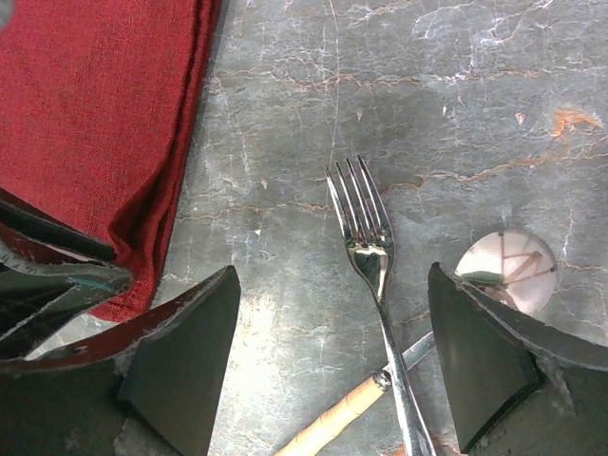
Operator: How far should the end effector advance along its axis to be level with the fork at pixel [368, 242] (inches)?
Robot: 1.4 inches
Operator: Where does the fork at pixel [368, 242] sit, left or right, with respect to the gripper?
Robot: right
